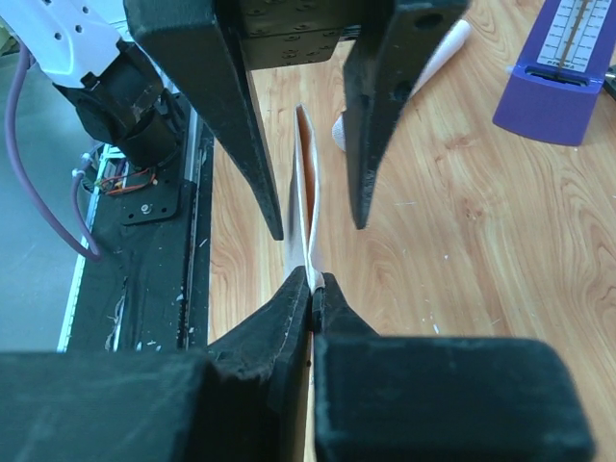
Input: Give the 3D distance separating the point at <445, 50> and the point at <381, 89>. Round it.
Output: 0.41 meters
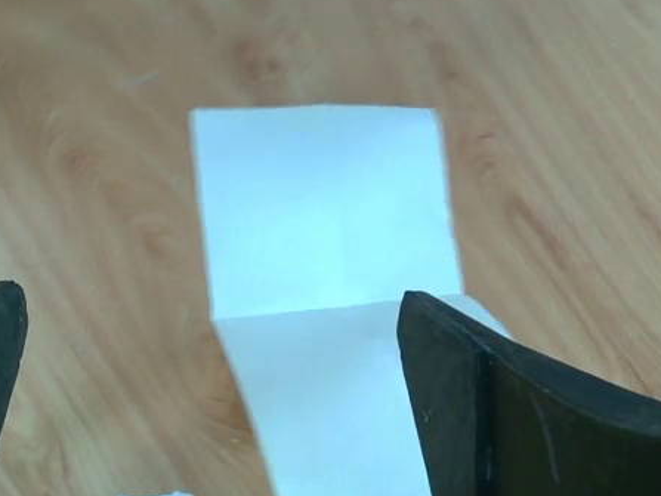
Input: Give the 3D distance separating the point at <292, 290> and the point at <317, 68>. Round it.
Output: 0.13 meters
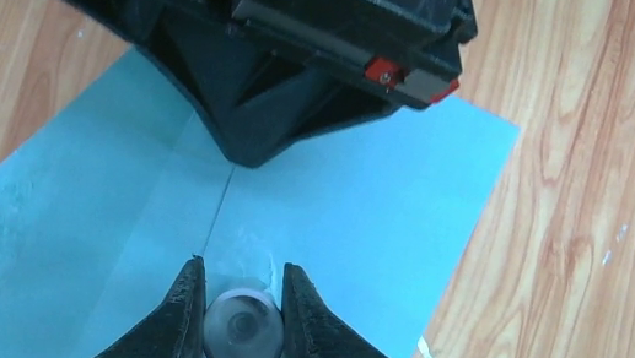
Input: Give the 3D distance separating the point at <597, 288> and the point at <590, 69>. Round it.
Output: 0.08 meters
